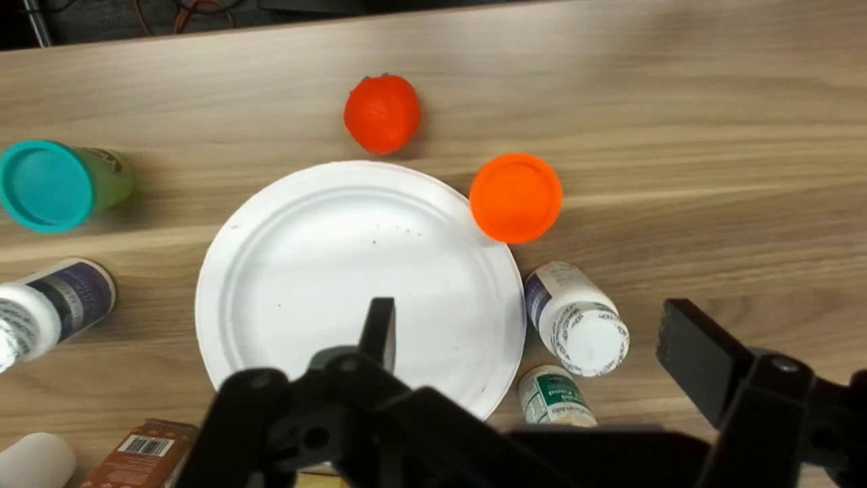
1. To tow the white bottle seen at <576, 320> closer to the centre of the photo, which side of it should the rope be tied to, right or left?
left
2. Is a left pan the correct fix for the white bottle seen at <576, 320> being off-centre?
no
